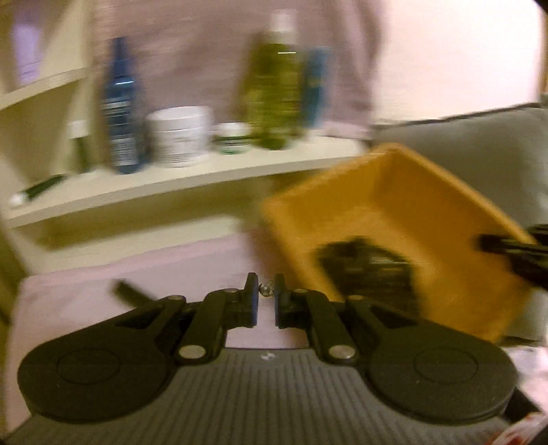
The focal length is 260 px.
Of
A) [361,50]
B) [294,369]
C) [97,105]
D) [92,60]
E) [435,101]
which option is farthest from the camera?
[435,101]

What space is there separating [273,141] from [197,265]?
174mm

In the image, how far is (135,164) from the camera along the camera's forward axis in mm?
246

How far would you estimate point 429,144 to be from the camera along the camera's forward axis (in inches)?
12.69

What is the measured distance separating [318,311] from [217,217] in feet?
0.959

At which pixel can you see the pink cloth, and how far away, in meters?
(86,301), 0.212 meters

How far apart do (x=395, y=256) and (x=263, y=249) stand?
15.6cm

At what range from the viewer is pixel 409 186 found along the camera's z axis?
0.976 feet

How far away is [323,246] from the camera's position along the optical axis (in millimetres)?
296

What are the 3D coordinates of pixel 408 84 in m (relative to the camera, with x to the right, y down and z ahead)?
(0.315, -0.300, 0.450)

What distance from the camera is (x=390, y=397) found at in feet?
0.131

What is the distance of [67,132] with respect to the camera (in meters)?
0.231

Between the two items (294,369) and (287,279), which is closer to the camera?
(294,369)

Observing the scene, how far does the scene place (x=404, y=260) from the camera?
0.834 ft

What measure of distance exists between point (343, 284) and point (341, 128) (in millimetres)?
263

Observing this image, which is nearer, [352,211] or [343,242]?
[343,242]

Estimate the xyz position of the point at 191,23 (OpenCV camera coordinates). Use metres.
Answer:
(-0.087, -0.220, 0.215)

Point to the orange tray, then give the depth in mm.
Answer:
(394, 192), 323 mm

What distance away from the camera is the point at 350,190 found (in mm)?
322
